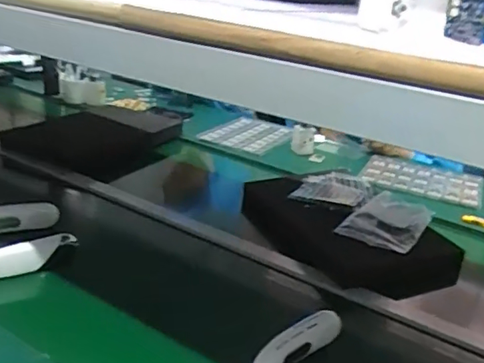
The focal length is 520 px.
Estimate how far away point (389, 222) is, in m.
1.044
